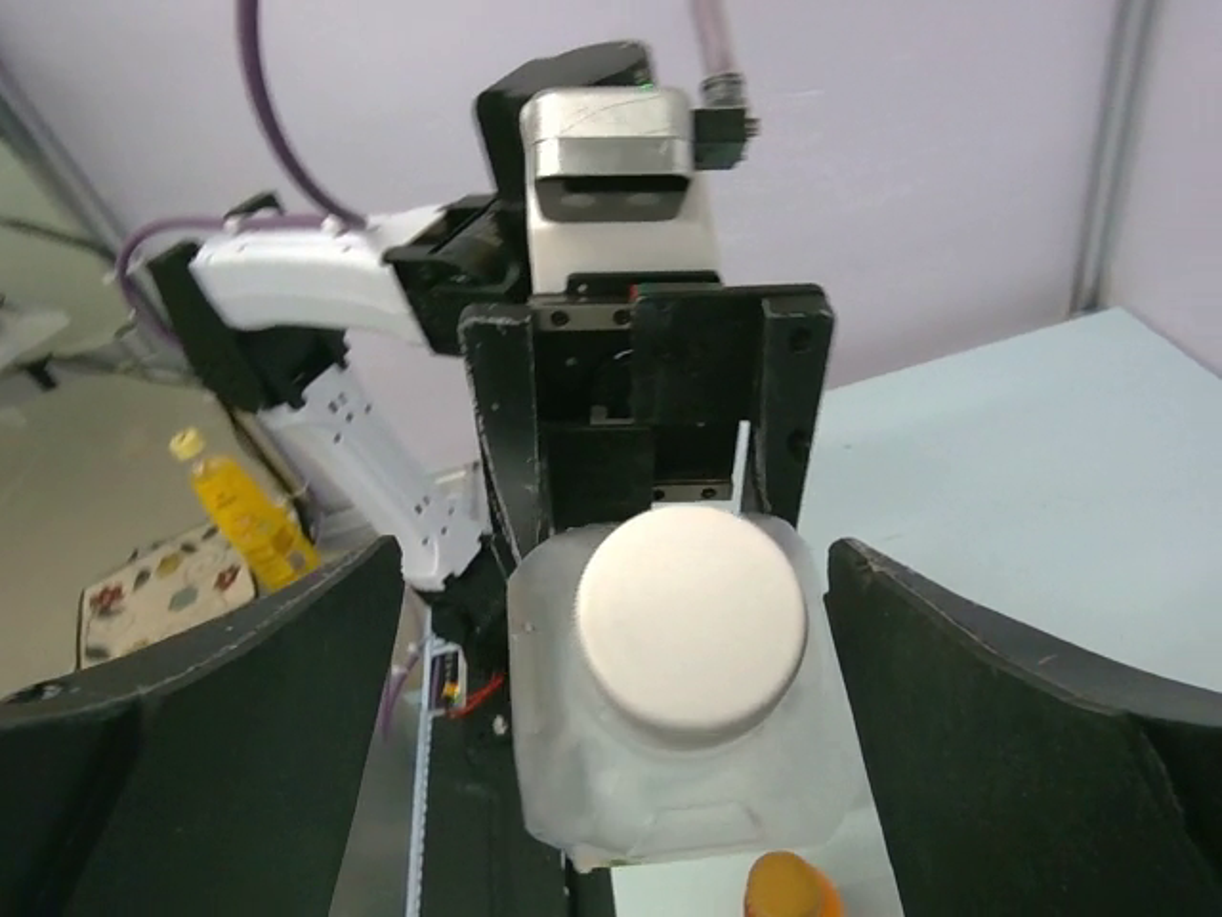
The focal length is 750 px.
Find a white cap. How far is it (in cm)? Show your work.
Position in the image: (690, 597)
Endpoints: (608, 537), (774, 703)
Apparent size = √((774 - 608)² + (703 - 537)²) = 235 px
Physical size ≈ 4.0 cm
Distance from the camera = focal length · physical size / apparent size = 750 · 4.0 / 235 = 12.8 cm
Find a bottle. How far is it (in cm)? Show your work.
Position in the image: (277, 553)
Endpoints: (216, 523), (262, 489)
Apparent size = √((262 - 216)² + (523 - 489)²) = 57 px
Physical size ≈ 6.0 cm
Distance from the camera = focal length · physical size / apparent size = 750 · 6.0 / 57 = 78.9 cm
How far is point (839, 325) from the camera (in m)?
0.940
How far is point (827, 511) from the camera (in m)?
0.780
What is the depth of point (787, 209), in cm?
83.2
